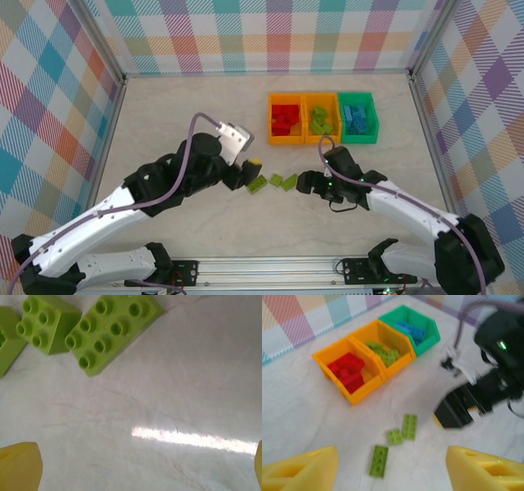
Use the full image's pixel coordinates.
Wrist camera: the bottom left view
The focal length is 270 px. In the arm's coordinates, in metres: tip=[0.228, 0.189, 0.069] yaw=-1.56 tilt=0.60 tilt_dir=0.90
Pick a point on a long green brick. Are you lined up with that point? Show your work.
Long green brick: pixel (114, 322)
Spot straight below the gripper: (199, 409)
Error right in the image ≈ -0.044 m
Error up in the image ≈ 0.048 m
Image right, in the arm's axes = (cos(yaw), sin(yaw)) = (cos(-1.56), sin(-1.56)) = (0.011, -1.000)
Image up, in the arm's axes = (-sin(yaw), cos(yaw)) = (1.000, 0.011)
Move = error right · image right + error up · image up = -0.044 · (0.011, -1.000) + 0.048 · (1.000, 0.011) = (0.048, 0.045) m
Goal = tip + move = (0.228, 0.189) + (0.048, 0.045) = (0.276, 0.234) m
Length of the move = √(0.048² + 0.045²) = 0.066 m
Lined up (within 0.02 m)? 0.066 ≥ 0.02, so no
